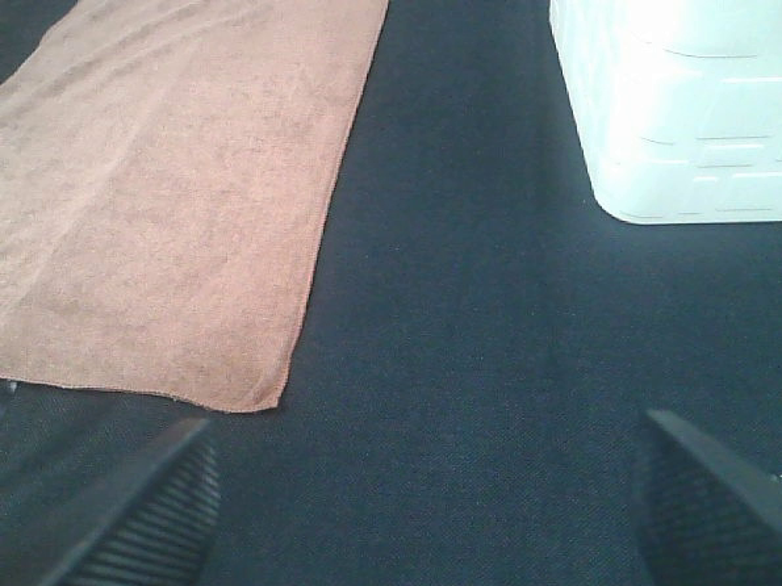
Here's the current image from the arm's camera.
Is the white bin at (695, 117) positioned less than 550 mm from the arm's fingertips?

yes

